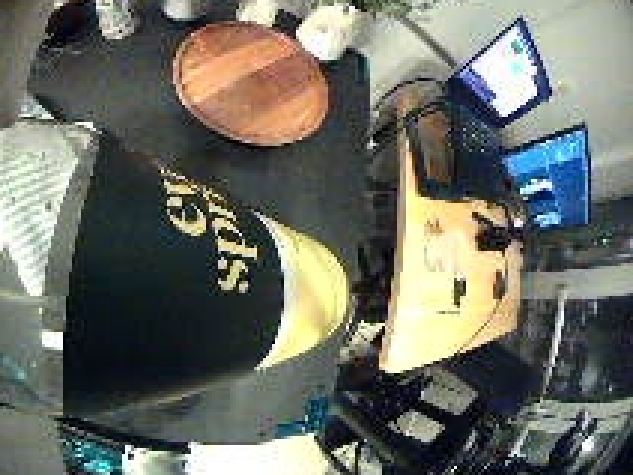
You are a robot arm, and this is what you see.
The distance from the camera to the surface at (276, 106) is 0.305 m.
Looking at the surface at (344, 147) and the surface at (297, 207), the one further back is the surface at (344, 147).
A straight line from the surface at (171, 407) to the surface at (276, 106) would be 0.480 m long.
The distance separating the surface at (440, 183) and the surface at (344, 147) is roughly 0.338 m.
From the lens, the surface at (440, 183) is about 0.582 m away.
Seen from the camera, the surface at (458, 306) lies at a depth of 0.615 m.
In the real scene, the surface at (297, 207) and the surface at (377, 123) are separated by 0.676 m, point to point.
